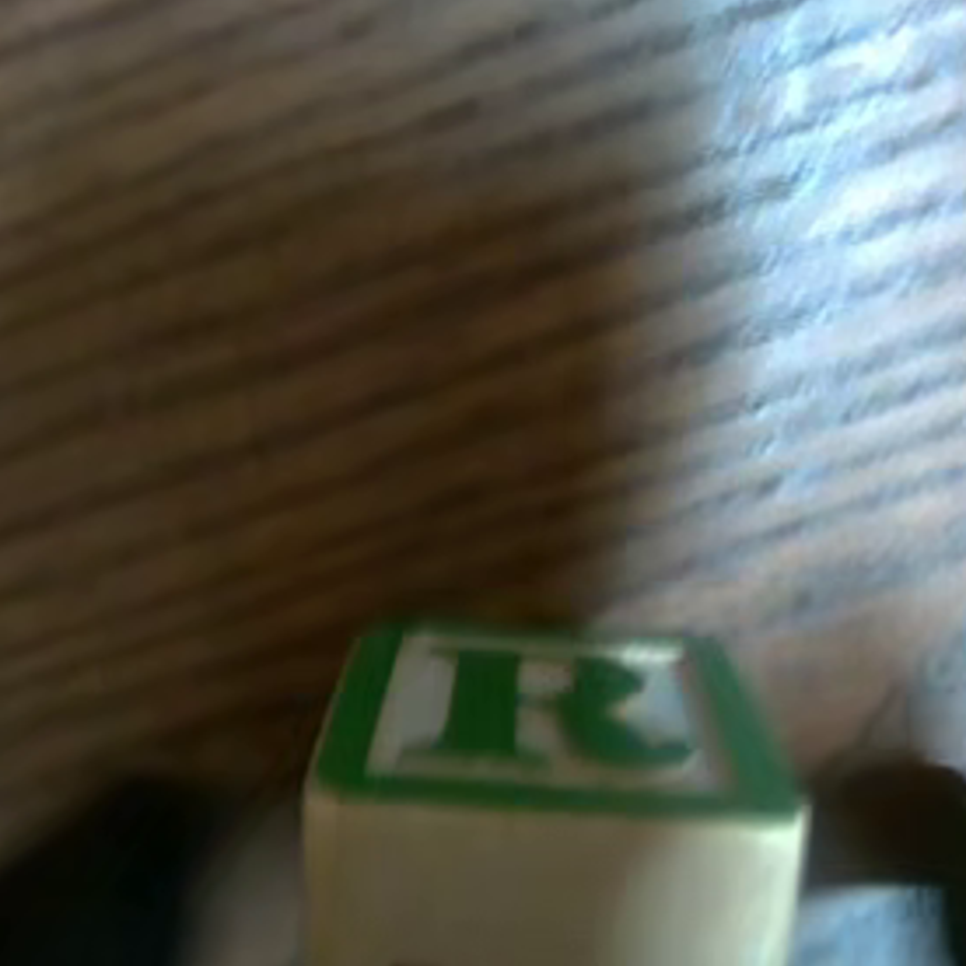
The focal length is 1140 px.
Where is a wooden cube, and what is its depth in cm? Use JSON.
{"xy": [558, 813], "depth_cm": 6.8}
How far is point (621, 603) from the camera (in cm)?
9.5
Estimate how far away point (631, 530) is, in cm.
9.4
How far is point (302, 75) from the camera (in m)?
0.09
